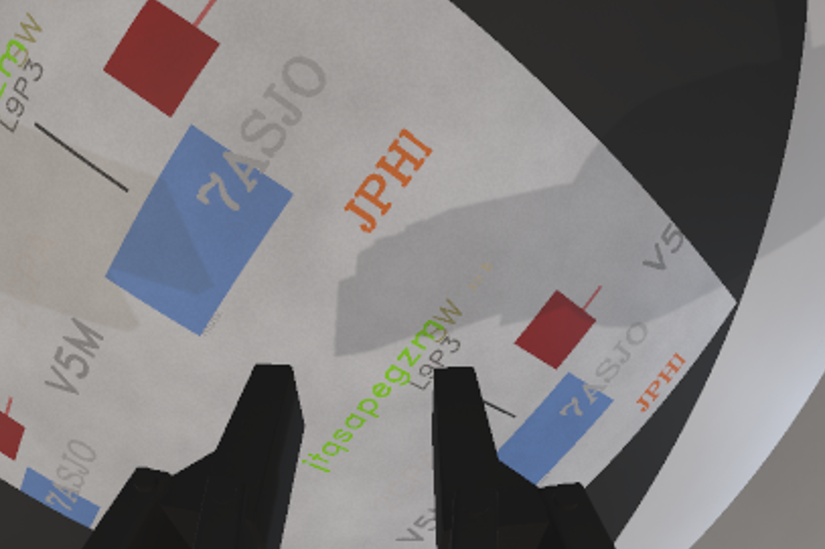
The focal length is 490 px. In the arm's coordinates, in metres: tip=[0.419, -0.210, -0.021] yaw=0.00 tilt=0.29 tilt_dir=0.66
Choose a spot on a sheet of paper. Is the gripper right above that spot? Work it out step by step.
Sheet of paper: at (228, 199)
Where the gripper would land: (351, 344)
Gap right in the picture ≈ -0.028 m
Gap up in the picture ≈ 0.042 m
Picture right, in the arm's axes = (cos(yaw), sin(yaw)) = (cos(0.00), sin(0.00)) = (1.000, 0.000)
Picture up, in the arm's axes = (-sin(yaw), cos(yaw)) = (0.000, 1.000)
Move = gap right × picture right + gap up × picture up = -0.028 × (1.000, 0.000) + 0.042 × (0.000, 1.000) = (-0.028, 0.042) m
New position = tip + move = (0.419, -0.210) + (-0.028, 0.042) = (0.391, -0.168) m
Length of the move = √((-0.028)² + 0.042²) = 0.050 m
Lined up (within 0.02 m)? 0.050 ≥ 0.02, so no
